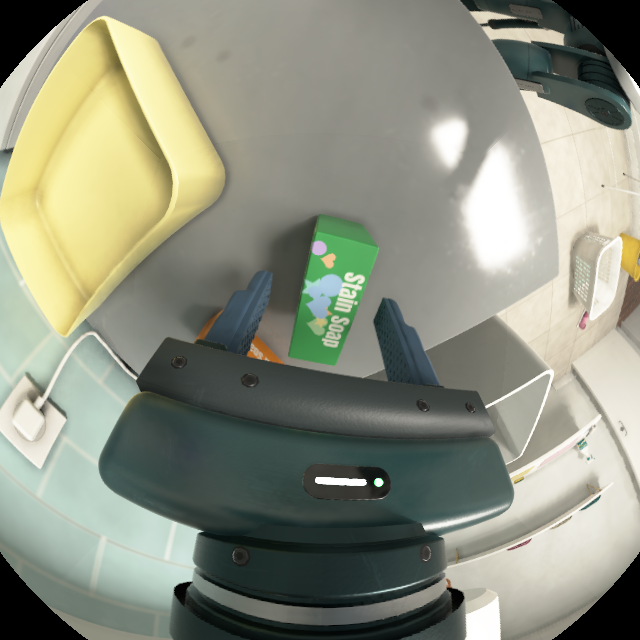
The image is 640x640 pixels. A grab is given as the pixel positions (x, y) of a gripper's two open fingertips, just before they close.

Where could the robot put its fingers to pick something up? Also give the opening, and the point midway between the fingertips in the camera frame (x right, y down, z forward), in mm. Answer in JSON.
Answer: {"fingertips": [[286, 278], [365, 296]], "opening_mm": 57, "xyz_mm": [5, -23, 166]}

